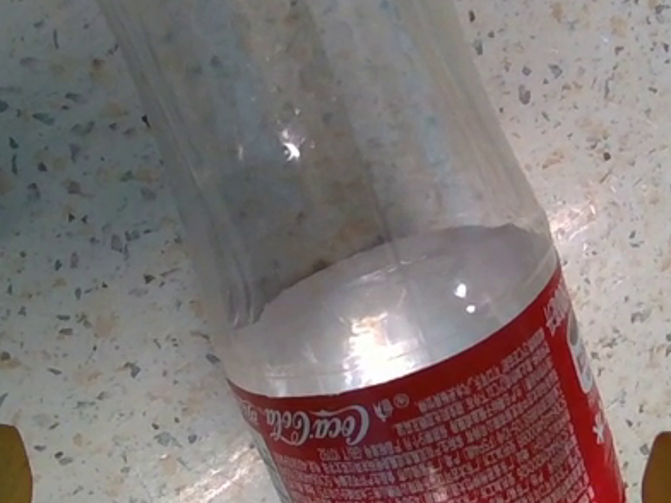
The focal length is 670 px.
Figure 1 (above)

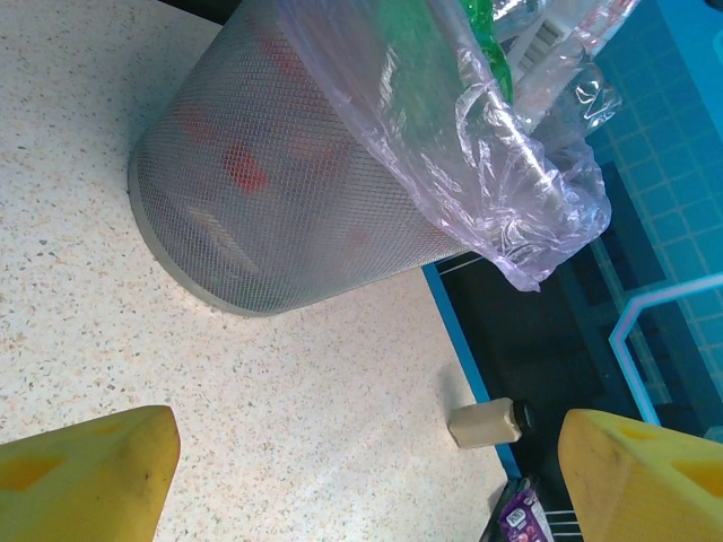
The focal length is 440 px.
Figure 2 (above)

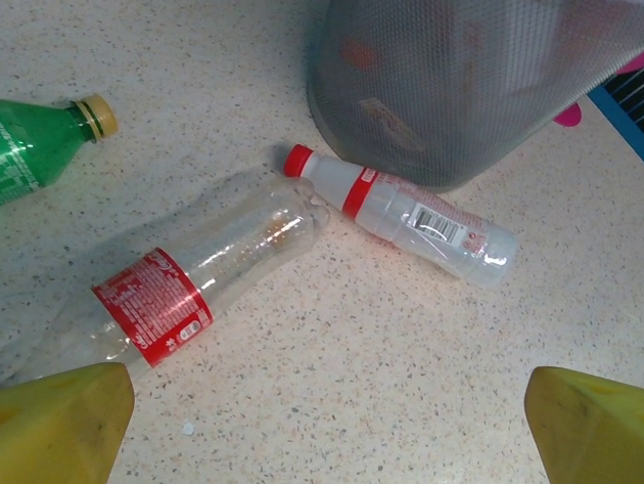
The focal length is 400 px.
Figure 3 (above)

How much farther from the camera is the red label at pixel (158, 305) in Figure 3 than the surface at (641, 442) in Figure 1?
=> 1.7 in
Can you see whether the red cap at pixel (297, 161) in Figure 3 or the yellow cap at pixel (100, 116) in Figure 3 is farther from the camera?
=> the red cap
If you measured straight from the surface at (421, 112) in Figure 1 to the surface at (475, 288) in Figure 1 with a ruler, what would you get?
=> ~2.5 in
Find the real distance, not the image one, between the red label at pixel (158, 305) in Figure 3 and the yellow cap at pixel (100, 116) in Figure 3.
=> ~6.1 in
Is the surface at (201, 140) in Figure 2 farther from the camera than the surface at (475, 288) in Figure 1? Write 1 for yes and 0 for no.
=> 1
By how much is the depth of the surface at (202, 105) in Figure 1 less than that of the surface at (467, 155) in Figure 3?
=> 7.6 in
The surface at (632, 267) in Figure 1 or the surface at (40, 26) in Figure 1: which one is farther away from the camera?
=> the surface at (632, 267) in Figure 1
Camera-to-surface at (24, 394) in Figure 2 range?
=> ~9.9 in
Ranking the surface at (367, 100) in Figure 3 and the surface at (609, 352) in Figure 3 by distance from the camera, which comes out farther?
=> the surface at (609, 352) in Figure 3
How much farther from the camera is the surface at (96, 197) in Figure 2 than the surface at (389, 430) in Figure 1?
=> 9.1 in
